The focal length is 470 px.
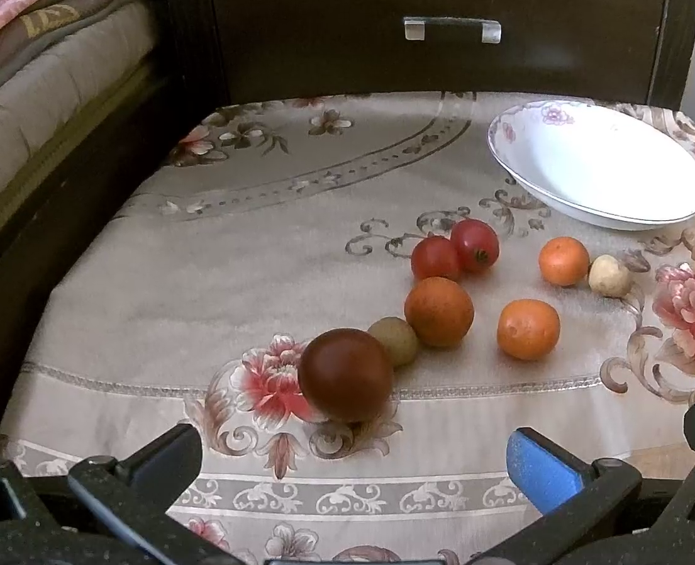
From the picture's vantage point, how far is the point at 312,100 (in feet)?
1.372

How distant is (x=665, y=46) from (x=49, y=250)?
0.549 meters

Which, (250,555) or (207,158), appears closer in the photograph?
(250,555)

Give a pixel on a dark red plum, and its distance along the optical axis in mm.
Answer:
(346, 375), 181 mm

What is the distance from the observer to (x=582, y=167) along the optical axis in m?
0.326

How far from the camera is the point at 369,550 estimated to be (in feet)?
0.515

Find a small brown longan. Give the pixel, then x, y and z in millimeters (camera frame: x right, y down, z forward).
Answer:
(394,340), at (21, 26, 209)

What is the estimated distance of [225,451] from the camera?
189 millimetres

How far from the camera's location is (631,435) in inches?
7.00

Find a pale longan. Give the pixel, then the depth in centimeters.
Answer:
(609,275), 22.6 centimeters

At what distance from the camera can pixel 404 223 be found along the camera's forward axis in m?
0.298

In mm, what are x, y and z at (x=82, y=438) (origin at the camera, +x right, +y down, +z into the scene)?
(-126, 71, 186)

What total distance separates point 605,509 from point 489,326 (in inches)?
6.65

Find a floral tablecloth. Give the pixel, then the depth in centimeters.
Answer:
(161, 287), 26.0 centimeters

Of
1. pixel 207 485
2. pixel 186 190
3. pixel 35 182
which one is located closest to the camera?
pixel 207 485

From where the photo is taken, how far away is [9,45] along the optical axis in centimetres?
21.5

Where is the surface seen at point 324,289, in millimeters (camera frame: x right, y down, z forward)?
(-13, 4, 259)

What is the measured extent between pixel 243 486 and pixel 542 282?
7.56 inches

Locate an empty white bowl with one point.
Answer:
(599,164)

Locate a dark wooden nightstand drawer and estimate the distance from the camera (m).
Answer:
(438, 16), 0.362 m

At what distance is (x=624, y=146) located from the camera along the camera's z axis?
331 mm

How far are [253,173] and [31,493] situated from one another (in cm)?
31.0

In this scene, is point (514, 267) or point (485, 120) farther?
point (485, 120)
